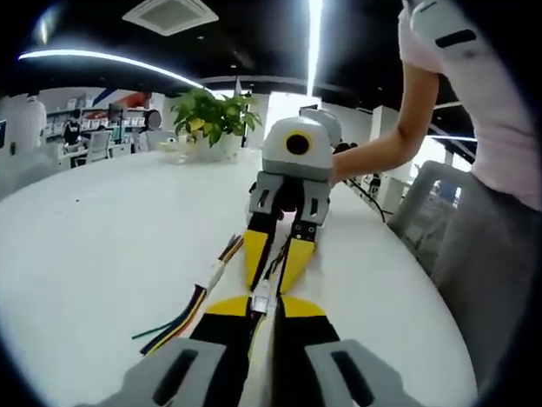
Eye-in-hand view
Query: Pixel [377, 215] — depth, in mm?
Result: Roughly 379 mm from the viewpoint.
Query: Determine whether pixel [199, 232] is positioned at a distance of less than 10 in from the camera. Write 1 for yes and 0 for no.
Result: 1
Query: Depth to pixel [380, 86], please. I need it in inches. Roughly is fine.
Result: Pixel [380, 86] sits about 121 in away.
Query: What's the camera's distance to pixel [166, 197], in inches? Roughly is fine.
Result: It's 12 in away.
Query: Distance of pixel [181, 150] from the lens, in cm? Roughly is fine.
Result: Roughly 62 cm from the viewpoint.
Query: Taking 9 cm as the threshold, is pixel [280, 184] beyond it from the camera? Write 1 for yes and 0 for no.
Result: 1
